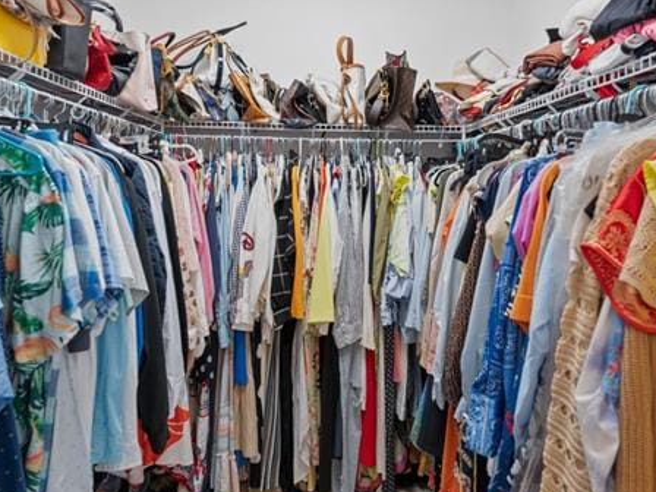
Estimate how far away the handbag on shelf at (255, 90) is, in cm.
192.0
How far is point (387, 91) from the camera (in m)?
1.904
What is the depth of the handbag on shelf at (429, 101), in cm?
200.2
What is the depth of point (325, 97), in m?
1.944
